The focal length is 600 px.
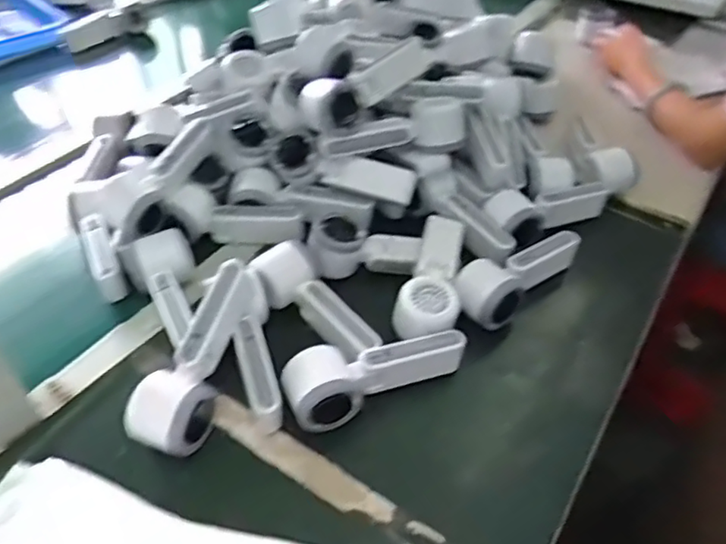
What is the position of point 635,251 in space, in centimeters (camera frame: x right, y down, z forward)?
(35.8, -2.6, 79.2)

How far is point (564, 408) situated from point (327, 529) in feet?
0.811

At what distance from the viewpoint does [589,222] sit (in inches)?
31.59

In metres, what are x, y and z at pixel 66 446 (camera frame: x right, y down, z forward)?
(-0.247, 0.146, 0.502)

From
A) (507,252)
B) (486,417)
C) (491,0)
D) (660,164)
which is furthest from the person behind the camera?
(491,0)

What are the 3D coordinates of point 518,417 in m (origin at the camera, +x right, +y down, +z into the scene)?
(0.145, 0.136, 0.563)

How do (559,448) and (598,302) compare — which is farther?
(598,302)

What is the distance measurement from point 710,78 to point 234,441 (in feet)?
3.521

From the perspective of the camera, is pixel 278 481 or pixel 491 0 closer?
pixel 278 481

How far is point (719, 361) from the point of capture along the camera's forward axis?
4.079 feet

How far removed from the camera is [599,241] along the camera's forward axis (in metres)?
0.805

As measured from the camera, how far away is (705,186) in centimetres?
86.5

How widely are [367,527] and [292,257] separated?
0.265m

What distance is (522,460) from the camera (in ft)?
1.820

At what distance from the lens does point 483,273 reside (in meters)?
0.608

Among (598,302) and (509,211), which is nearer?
(509,211)

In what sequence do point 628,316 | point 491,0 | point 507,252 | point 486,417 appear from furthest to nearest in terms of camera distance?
1. point 491,0
2. point 628,316
3. point 507,252
4. point 486,417

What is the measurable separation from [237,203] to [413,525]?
39.1cm

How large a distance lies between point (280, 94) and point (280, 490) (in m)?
0.432

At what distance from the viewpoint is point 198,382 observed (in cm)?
50.7

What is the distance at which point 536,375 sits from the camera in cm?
57.1

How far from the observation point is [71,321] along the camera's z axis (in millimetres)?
627

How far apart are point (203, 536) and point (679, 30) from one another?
1196mm
